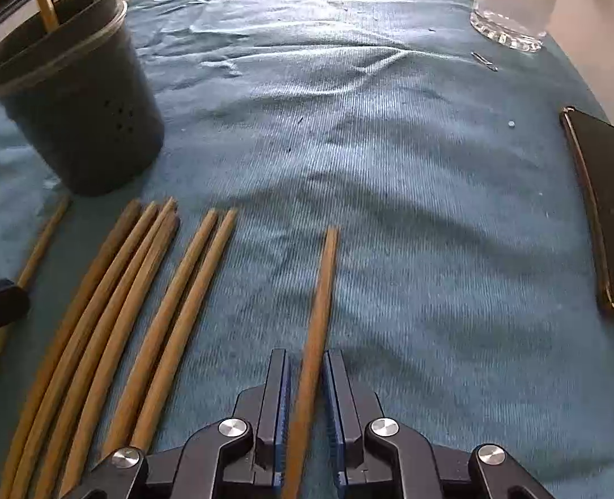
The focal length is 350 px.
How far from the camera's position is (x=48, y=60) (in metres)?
0.095

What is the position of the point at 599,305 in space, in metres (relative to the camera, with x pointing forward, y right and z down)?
(0.126, 0.147, 0.025)

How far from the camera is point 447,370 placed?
12.0cm

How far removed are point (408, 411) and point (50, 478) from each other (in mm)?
156

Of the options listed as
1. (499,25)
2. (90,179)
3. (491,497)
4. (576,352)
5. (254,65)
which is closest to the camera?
(491,497)

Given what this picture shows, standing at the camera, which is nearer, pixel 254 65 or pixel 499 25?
pixel 254 65

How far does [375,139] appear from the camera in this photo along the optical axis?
0.584 feet

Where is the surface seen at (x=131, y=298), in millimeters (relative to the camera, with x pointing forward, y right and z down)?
(135, -75, 20)

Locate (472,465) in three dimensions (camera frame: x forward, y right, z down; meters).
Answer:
(0.060, 0.037, 0.048)

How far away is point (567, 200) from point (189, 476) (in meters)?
0.214

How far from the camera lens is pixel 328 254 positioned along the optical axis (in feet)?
0.478

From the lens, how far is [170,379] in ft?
0.398

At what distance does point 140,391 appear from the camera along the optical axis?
4.64 inches

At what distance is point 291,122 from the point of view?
189 millimetres

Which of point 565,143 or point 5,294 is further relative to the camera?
point 565,143

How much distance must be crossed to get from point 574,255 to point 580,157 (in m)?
0.075

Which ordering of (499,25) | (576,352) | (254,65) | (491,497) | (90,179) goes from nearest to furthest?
(491,497) → (576,352) → (90,179) → (254,65) → (499,25)

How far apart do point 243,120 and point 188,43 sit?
5.29 inches

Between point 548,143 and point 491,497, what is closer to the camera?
point 491,497

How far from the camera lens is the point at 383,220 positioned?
0.153 m

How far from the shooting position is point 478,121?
186mm

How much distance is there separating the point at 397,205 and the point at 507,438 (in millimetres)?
113

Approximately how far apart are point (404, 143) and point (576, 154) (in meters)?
0.121
